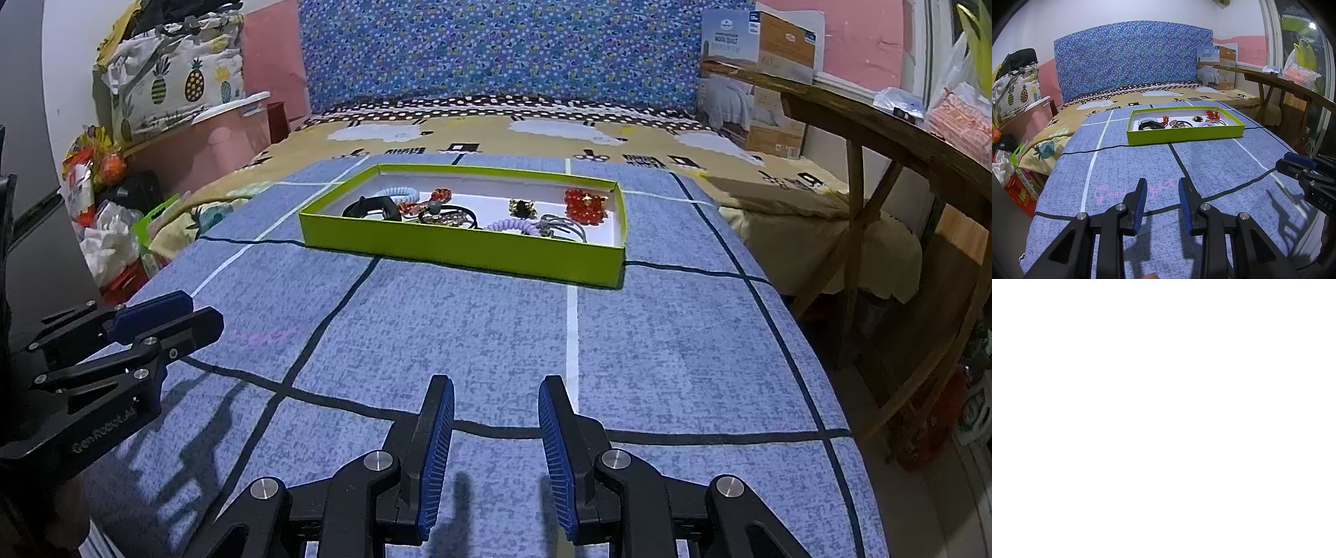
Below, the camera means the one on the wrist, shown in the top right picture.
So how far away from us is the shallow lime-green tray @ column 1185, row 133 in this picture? 269 mm
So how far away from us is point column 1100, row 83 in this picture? 1221 mm
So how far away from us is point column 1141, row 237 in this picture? 118 mm
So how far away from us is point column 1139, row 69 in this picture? 1276 mm
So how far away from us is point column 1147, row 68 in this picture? 1297 mm
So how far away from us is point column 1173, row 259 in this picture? 95 mm
